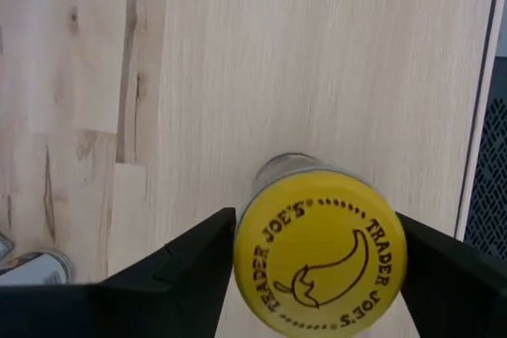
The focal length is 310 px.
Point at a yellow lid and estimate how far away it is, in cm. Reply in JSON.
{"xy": [320, 247], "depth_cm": 7.6}
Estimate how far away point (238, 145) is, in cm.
18.7
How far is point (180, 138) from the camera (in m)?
0.185
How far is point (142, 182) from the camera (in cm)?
33.0
